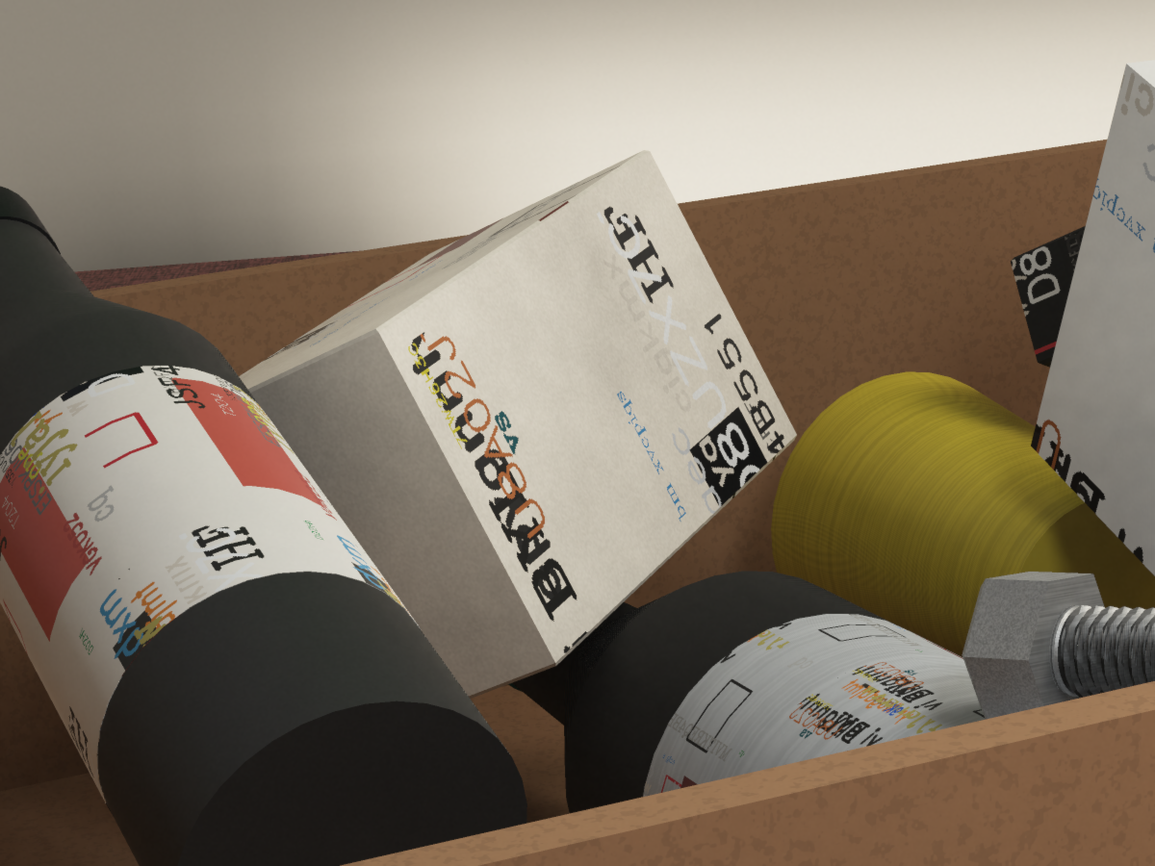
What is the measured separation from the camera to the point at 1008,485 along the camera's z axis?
2.430ft

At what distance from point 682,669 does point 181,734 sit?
139 millimetres

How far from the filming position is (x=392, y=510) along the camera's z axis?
0.625 metres

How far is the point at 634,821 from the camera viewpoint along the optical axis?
0.401 meters

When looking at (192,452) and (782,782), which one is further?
(192,452)

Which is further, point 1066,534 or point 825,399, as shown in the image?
point 825,399

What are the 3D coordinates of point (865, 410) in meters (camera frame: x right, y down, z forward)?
(0.072, -0.006, 0.793)

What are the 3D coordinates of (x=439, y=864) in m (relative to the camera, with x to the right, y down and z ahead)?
(-0.017, 0.053, 0.391)

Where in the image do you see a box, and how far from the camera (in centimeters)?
[531,419], 64.4 centimeters

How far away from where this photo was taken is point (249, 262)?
17.097ft

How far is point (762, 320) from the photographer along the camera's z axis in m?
0.836

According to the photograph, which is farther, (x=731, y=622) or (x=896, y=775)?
(x=731, y=622)

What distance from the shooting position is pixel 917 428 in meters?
0.777

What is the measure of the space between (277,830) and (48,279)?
18.2 cm

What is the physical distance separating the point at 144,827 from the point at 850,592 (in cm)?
30.5

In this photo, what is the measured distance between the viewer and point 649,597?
0.838 metres

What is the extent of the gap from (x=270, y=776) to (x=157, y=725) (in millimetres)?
26

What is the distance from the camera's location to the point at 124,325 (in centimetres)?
59.6
